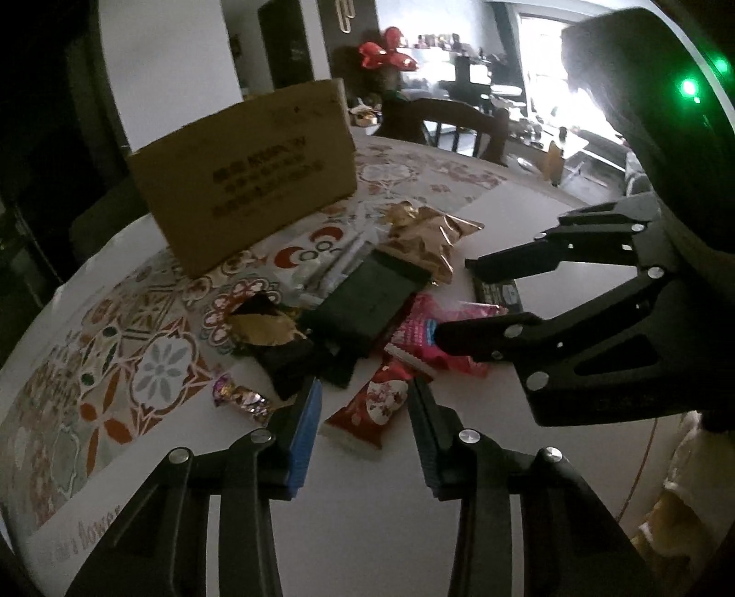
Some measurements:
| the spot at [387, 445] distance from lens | 5.5 inches |
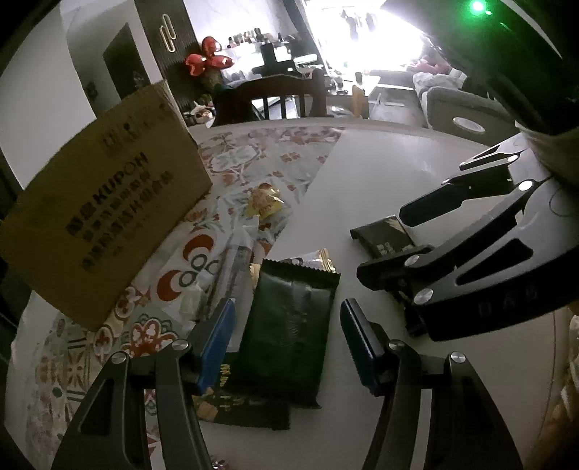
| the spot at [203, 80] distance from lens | 76.6 inches |
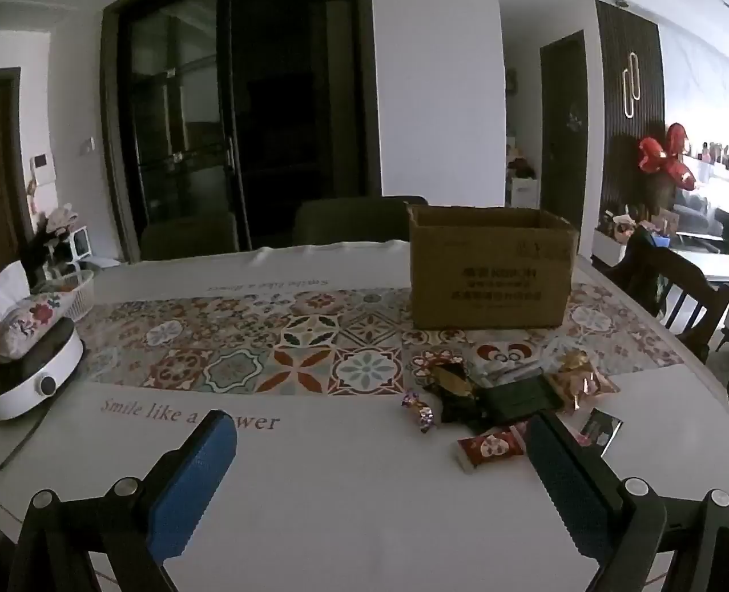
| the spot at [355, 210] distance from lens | 36.6 inches |
